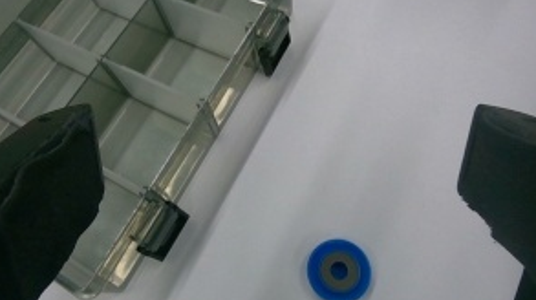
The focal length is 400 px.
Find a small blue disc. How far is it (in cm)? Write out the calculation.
Location: (339, 266)
Edges: (308, 271), (370, 271)
Apparent size = 370 - 308 = 62 px
Real size ≈ 2.9 cm
Depth = focal length * real size / apparent size = 400 * 2.9 / 62 = 18.7 cm
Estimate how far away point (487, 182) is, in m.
0.076
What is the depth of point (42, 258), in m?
0.067
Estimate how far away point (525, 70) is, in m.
0.221
